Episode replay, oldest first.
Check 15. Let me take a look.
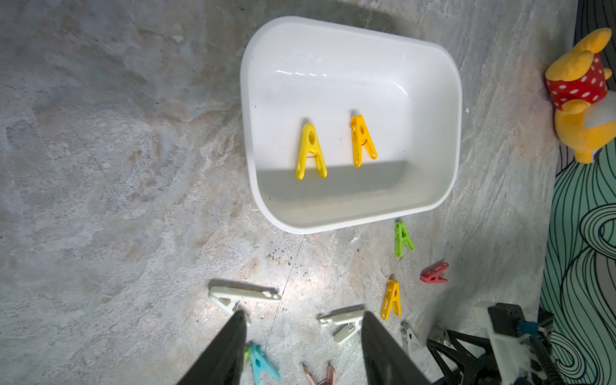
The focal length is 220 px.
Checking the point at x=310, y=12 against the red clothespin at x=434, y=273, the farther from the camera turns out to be the red clothespin at x=434, y=273.
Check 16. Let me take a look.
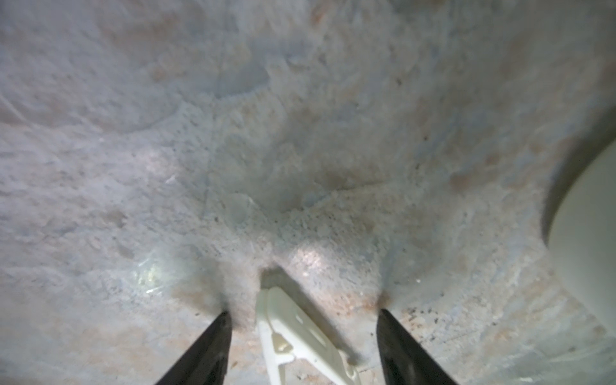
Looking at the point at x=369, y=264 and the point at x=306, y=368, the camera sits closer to the point at x=369, y=264.
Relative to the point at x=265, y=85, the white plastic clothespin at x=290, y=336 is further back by 23 millimetres.
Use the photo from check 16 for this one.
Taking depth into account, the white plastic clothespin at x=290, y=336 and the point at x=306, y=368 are 54 millimetres apart.
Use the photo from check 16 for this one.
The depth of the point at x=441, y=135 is 66 millimetres.
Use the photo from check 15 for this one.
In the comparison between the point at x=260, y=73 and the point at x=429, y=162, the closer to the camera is the point at x=260, y=73.
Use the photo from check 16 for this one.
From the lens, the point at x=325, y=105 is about 60 millimetres away.
